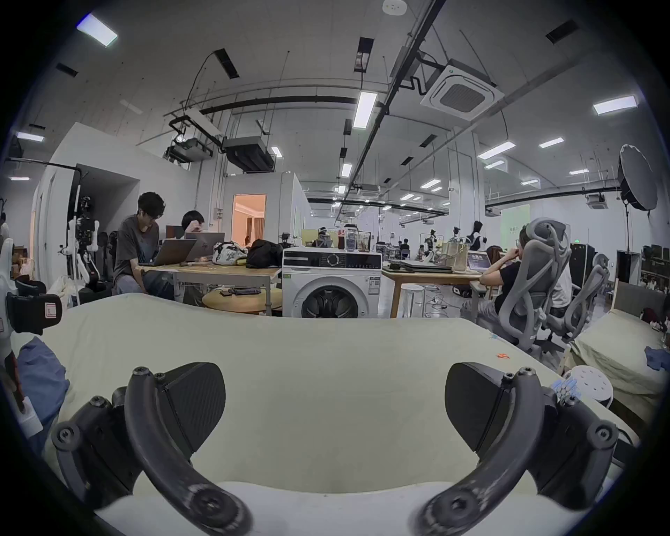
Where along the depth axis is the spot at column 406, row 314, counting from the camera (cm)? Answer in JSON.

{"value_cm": 224.8}

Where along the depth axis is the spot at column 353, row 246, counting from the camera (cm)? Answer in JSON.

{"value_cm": 123.7}

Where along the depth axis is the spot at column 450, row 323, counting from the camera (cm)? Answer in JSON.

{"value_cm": 79.1}

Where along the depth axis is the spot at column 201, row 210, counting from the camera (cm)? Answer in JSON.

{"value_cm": 479.4}

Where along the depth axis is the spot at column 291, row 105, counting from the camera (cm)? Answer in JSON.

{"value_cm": 449.9}

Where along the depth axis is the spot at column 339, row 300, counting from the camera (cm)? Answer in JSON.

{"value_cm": 120.9}

